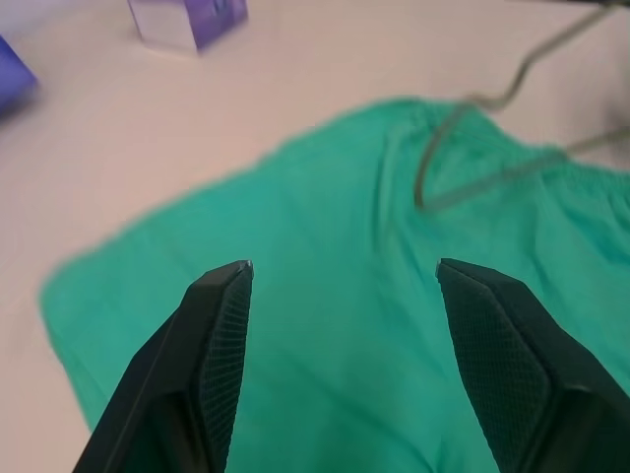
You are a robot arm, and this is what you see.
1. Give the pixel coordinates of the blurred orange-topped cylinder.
I don't see a blurred orange-topped cylinder.
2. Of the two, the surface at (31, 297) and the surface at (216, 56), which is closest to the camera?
the surface at (31, 297)
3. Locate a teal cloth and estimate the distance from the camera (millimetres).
(316, 245), 264 millimetres
